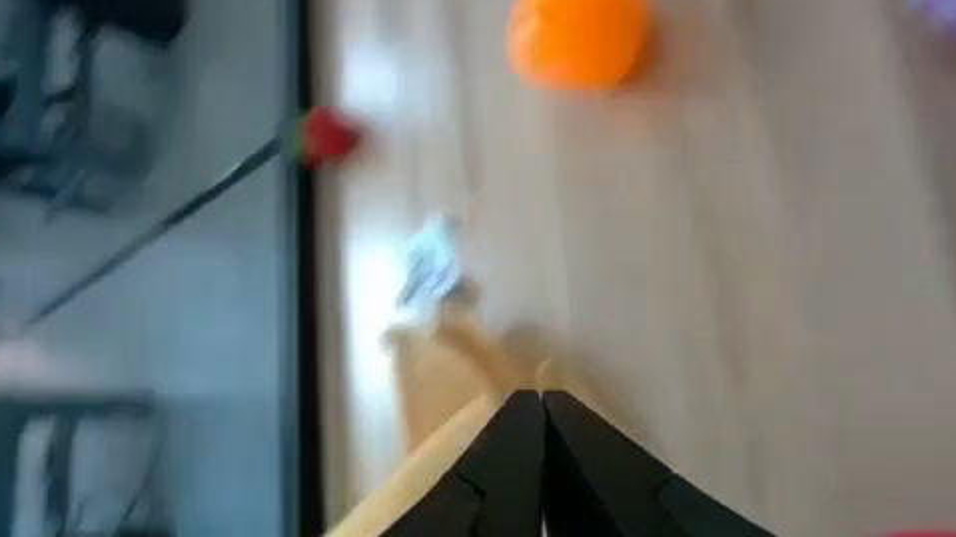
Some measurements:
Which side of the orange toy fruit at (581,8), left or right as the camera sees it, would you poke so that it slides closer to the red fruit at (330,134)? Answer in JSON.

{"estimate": "right"}

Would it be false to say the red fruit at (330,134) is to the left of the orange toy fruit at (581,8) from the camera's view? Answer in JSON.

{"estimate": "no"}

